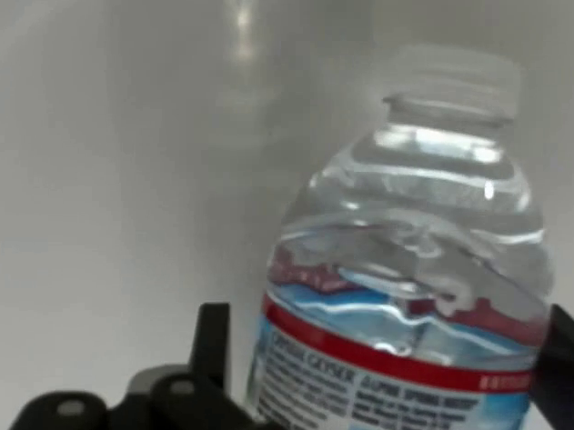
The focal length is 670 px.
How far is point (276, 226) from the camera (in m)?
0.180
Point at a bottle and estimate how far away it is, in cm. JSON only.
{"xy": [403, 321], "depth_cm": 12.6}
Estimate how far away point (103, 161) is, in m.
0.170
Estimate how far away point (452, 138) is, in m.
0.134
